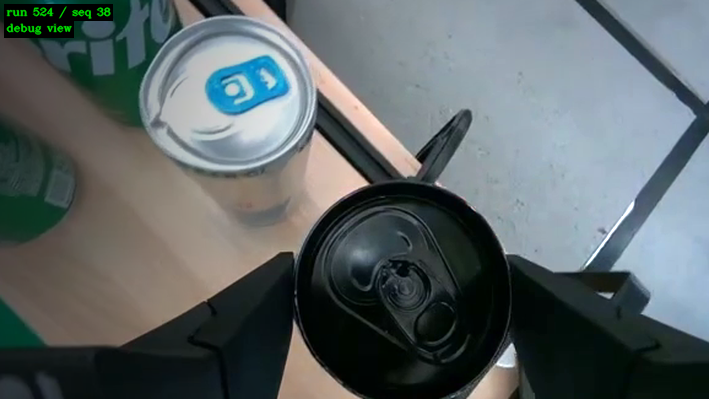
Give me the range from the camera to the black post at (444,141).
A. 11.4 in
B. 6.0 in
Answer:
A.
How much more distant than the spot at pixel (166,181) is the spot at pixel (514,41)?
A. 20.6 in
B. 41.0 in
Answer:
B.
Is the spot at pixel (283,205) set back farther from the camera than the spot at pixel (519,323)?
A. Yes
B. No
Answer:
A.
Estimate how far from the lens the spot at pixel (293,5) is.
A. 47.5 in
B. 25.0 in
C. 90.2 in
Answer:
A.
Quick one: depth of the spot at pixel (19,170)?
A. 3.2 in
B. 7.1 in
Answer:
B.
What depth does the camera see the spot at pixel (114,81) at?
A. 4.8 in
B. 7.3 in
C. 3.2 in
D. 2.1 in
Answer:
B.
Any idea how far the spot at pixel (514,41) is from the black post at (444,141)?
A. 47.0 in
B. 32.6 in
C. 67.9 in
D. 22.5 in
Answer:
A.
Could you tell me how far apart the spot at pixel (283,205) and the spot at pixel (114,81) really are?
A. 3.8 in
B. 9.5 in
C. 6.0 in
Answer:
A.
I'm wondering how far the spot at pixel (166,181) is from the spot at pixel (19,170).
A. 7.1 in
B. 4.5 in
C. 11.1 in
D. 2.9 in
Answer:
D.
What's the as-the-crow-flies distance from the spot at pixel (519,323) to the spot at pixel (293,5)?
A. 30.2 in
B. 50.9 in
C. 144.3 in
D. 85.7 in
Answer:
B.
